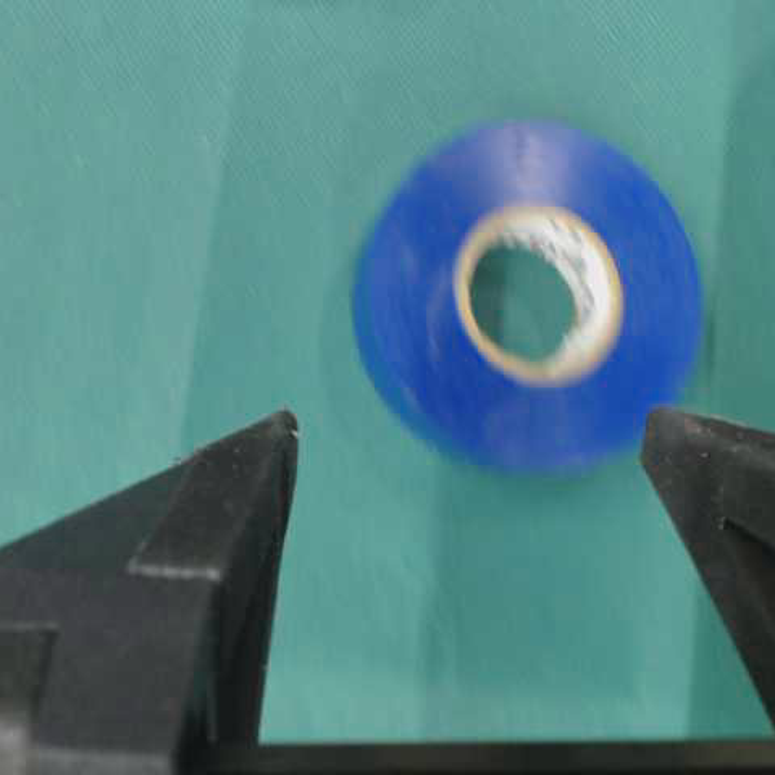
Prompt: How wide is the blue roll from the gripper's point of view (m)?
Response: 0.074 m.

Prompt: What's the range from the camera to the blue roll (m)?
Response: 0.221 m.

